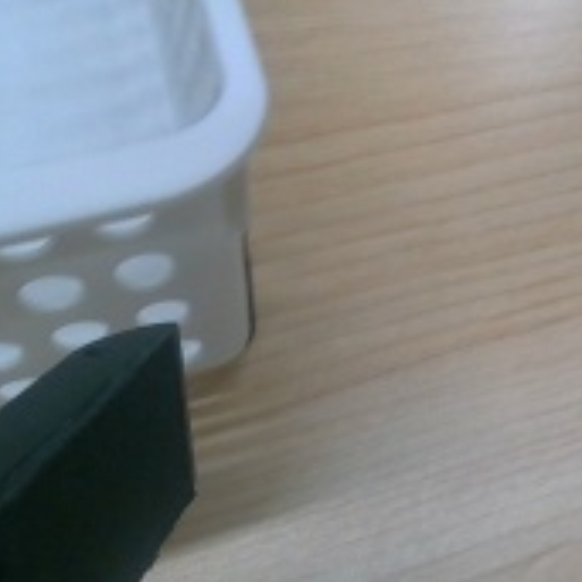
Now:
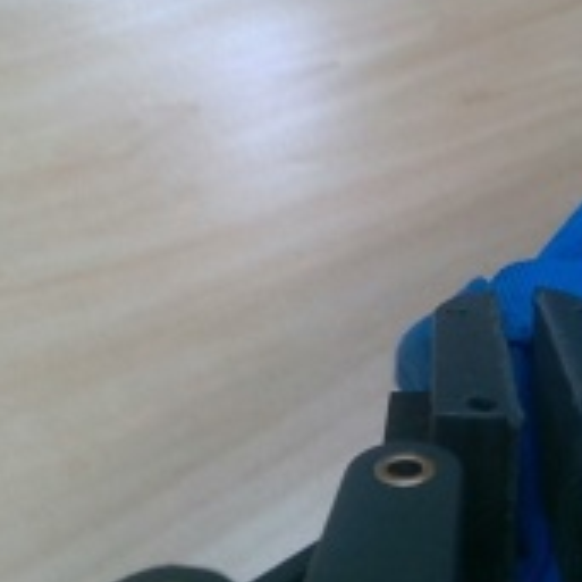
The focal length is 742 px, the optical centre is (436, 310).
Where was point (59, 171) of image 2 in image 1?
out of view
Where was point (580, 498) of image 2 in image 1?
on the gripper
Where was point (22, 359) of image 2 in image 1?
out of view
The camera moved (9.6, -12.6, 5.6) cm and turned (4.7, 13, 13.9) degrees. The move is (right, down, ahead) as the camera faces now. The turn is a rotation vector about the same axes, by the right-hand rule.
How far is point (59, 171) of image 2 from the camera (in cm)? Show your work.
Match in image 1: out of view, so can't triangulate
Estimated depth ≈ 27.6 cm
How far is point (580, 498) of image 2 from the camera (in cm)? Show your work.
Match in image 1: it moves with the camera, so can't triangulate
Estimated depth ≈ 7.6 cm
